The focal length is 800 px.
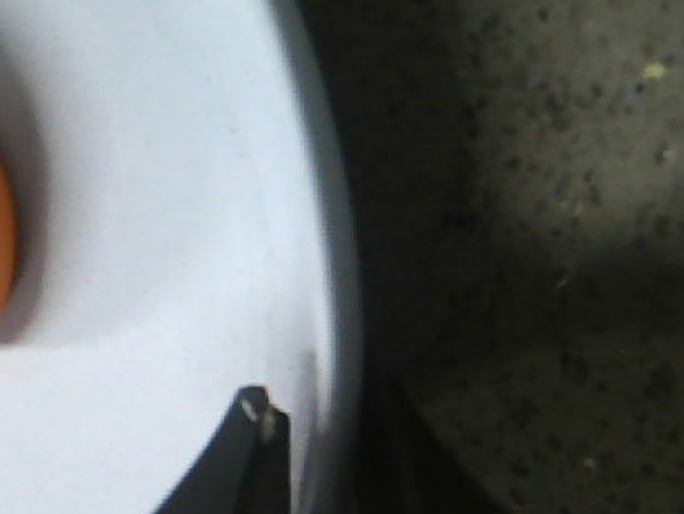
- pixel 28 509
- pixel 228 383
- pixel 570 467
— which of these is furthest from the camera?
pixel 28 509

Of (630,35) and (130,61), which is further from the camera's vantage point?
(130,61)

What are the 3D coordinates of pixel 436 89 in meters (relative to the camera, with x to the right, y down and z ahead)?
(0.014, -0.026, 0.123)

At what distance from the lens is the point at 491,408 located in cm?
12.7

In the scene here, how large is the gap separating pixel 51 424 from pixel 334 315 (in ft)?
0.30

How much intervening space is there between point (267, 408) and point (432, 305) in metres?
0.04

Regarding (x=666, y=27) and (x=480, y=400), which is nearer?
(x=666, y=27)

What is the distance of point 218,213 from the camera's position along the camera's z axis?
0.448ft

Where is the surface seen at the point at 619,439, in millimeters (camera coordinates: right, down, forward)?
(39, 26, 117)

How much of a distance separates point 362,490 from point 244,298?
0.04 metres

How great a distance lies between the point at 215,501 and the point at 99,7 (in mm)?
98

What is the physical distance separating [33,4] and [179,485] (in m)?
0.11

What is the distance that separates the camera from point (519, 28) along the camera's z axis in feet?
0.38

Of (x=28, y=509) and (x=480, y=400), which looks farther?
(x=28, y=509)

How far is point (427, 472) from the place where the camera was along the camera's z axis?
0.289 feet

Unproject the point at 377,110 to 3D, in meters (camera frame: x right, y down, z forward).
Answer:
(0.006, -0.024, 0.129)

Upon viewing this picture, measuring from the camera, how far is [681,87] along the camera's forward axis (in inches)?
4.18

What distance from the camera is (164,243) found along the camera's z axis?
0.14 m

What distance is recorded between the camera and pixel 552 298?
11.9cm

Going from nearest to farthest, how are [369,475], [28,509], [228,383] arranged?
[369,475]
[228,383]
[28,509]

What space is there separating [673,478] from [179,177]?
0.294ft

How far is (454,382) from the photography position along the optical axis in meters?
0.13

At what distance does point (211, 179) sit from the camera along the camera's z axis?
13.6 cm
